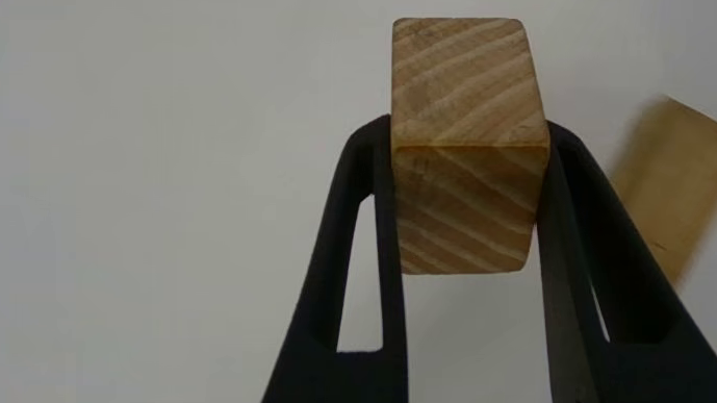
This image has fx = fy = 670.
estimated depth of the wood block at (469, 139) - 10 centimeters
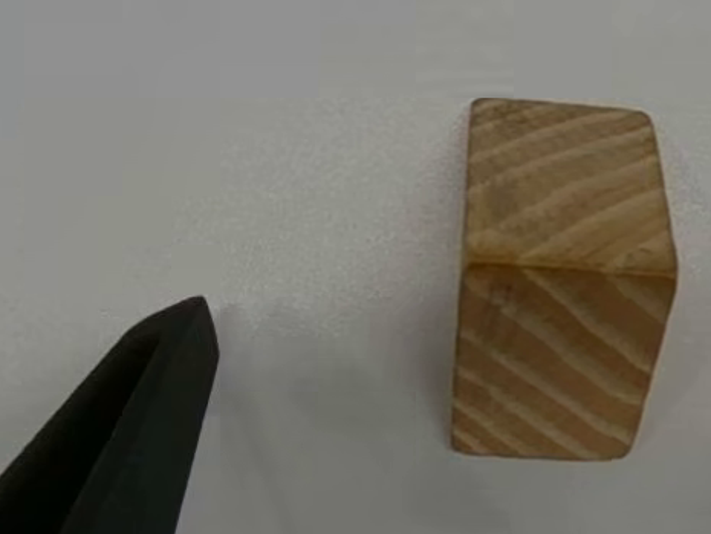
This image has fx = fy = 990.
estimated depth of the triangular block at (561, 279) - 11 centimeters
